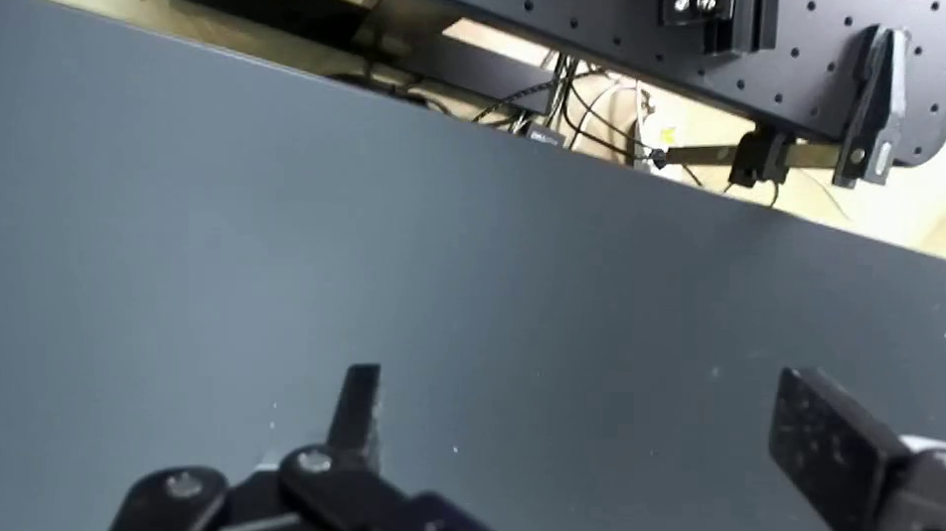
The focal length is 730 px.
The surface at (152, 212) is 0.0 cm above the table.
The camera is 50.1 cm above the table.
